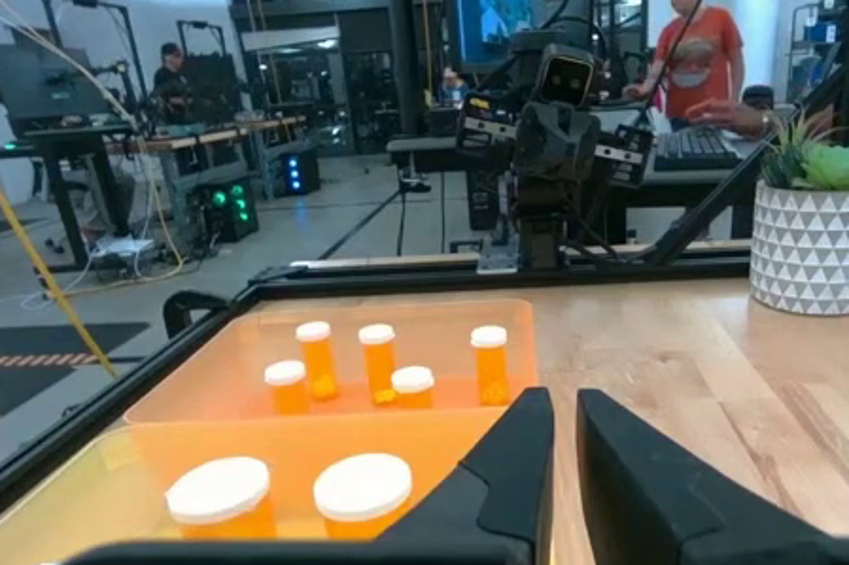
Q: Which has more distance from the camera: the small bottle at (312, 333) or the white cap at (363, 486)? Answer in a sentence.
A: Given the white cap at (363, 486) and the small bottle at (312, 333), the farther one from the lens is the small bottle.
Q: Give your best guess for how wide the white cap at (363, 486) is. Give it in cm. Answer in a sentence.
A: Side to side, the width of the white cap at (363, 486) is about 4.4 centimetres.
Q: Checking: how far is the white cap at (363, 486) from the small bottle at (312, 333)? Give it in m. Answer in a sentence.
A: The white cap at (363, 486) and the small bottle at (312, 333) are 0.236 metres apart.
